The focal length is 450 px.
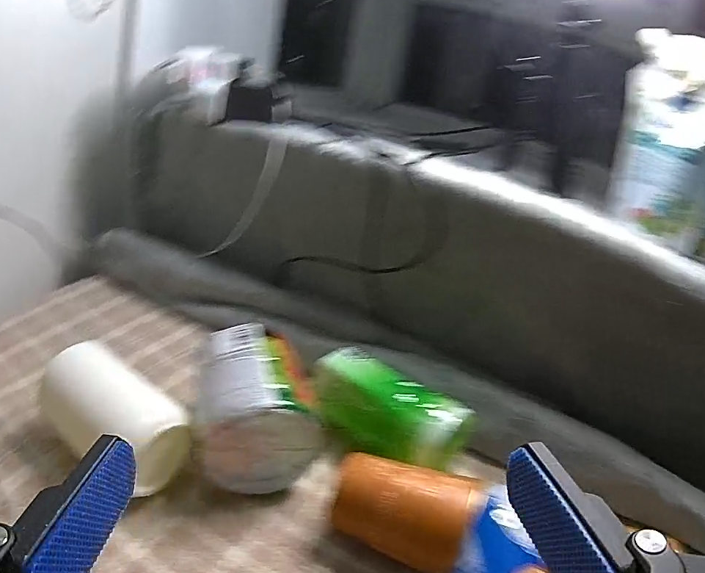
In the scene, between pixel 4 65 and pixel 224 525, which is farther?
pixel 4 65

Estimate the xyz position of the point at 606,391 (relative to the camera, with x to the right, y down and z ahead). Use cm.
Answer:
(21.5, 8.4, 33.1)

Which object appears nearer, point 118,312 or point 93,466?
point 93,466

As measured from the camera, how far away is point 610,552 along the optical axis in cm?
6.2

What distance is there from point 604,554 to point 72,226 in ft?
1.991

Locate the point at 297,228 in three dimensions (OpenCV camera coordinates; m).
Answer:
(-0.051, -0.055, 0.423)

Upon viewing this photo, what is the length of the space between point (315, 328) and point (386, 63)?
0.897m

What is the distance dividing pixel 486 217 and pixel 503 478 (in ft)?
0.687

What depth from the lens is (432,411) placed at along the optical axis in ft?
0.985

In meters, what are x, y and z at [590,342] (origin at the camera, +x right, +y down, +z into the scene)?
(0.193, 0.042, 0.328)

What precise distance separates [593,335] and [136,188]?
520mm

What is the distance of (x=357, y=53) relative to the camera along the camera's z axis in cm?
103.2

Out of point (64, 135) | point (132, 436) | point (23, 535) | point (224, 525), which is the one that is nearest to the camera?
point (23, 535)

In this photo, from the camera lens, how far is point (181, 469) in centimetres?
28.2

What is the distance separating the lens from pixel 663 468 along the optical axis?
0.949 ft

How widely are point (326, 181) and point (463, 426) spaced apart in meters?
0.234

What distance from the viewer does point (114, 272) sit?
1.552ft

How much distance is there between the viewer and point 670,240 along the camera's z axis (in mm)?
364

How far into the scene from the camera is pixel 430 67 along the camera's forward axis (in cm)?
106.2

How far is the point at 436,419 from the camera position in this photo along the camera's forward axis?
294mm

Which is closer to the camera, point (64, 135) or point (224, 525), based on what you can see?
point (224, 525)

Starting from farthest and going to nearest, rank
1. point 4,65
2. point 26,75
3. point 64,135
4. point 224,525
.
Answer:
point 64,135 > point 26,75 > point 4,65 > point 224,525

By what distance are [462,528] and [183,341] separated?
0.308 meters
